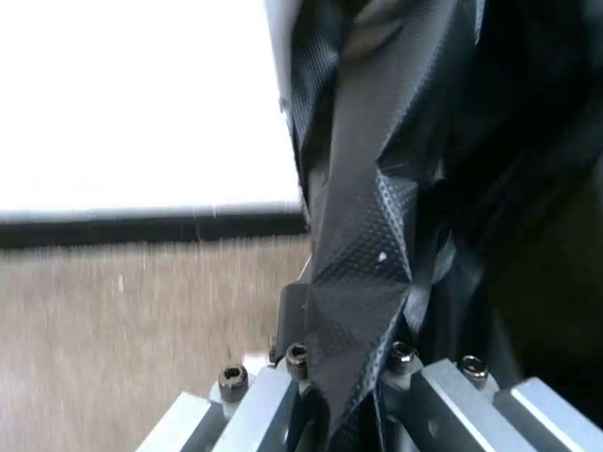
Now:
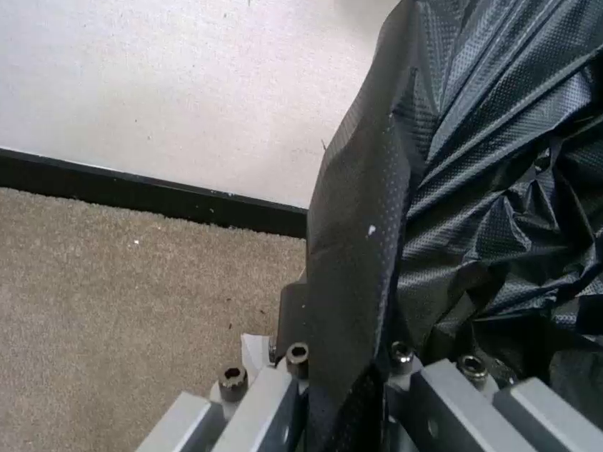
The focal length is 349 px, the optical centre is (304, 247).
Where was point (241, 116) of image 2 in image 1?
[210, 123]
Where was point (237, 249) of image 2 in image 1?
[230, 267]
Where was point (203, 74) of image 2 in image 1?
[159, 87]
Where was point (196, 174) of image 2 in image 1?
[174, 197]
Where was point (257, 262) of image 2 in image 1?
[253, 276]
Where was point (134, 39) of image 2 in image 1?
[77, 66]
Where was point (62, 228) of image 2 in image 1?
[40, 286]
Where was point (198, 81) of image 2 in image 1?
[156, 95]
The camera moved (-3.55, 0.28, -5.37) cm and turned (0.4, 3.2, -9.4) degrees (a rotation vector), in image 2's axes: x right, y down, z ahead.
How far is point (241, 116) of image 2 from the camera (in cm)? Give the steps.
In image 1: (210, 123)
Lens distortion: small, but non-square pixels can throw off triangulation
Depth by eye ≈ 49.3 cm
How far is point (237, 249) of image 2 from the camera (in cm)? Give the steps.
In image 1: (230, 267)
Lens distortion: small
Without the rotation = (230, 267) rotated by (-0.4, -3.2, 9.4) degrees = (207, 256)
Shift in x = 207 - 237 = -30 px
Pixels from centre = 207 - 304 = -97 px
Depth = (focal length · move right - pixels from centre · move ahead) / shift = (349 · (-3.55) - (-97) · (-5.37)) / (-30) = (-1238.95 - 520.89) / (-30) = -1759.84 / (-30) = 58.7 cm
